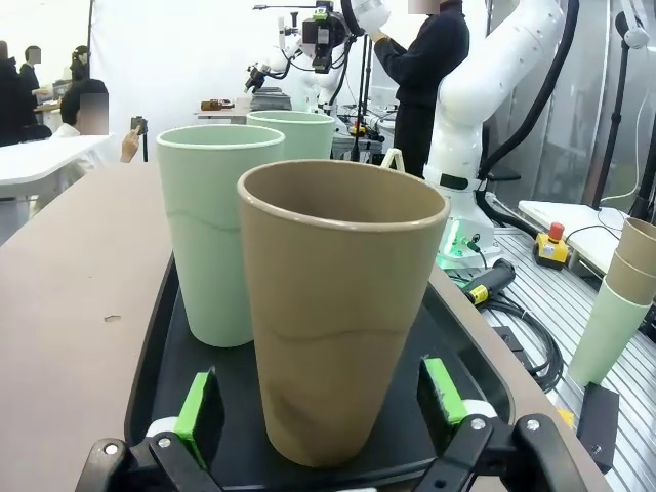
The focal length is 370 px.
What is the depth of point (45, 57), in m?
2.311
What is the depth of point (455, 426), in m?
0.096
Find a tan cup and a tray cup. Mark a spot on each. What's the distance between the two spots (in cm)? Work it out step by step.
Tan cup: pixel (340, 236), depth ≈ 11.4 cm
Tray cup: pixel (203, 159), depth ≈ 19.9 cm
Offset across the image ≈ 8.8 cm
Depth offset = 19.9 − 11.4 = 8.5 cm
Distance = √(offset across the image² + depth offset²) = √(8.8² + 8.5²) = 12.2 cm
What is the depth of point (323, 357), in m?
0.141
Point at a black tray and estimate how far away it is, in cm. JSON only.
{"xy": [397, 453], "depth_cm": 20.4}
